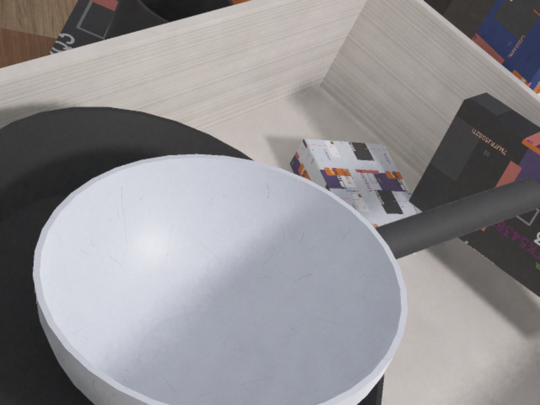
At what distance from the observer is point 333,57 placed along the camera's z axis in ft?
2.86

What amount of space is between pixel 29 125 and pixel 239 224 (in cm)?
12.2

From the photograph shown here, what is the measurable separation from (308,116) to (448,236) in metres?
0.24

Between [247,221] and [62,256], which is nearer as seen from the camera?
[62,256]

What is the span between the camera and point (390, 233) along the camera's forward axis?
620 mm

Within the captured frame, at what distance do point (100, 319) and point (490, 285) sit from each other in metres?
0.36

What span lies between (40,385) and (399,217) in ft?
1.12

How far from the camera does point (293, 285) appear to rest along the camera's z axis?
561mm

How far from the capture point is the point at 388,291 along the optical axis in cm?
51.4

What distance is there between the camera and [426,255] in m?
0.79

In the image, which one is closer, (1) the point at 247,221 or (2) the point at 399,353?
(1) the point at 247,221

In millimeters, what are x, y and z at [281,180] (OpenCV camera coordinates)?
(6, -12, 555)

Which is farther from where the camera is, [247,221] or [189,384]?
[247,221]

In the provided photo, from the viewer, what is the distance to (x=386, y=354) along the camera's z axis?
1.555ft

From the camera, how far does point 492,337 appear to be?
751mm

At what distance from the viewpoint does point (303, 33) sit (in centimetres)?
79.2

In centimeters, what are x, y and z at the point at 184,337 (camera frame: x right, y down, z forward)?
(-4.4, 6.9, 54.1)

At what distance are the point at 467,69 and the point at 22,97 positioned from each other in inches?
14.42

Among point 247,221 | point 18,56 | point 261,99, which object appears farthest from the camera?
point 261,99

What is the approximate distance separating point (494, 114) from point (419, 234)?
0.15 metres

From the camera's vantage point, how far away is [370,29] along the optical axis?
2.772 feet

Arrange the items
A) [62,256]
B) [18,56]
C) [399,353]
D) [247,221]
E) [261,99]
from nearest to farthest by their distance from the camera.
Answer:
[62,256], [247,221], [399,353], [18,56], [261,99]

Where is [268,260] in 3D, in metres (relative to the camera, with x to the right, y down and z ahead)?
(-0.001, 0.031, 0.567)
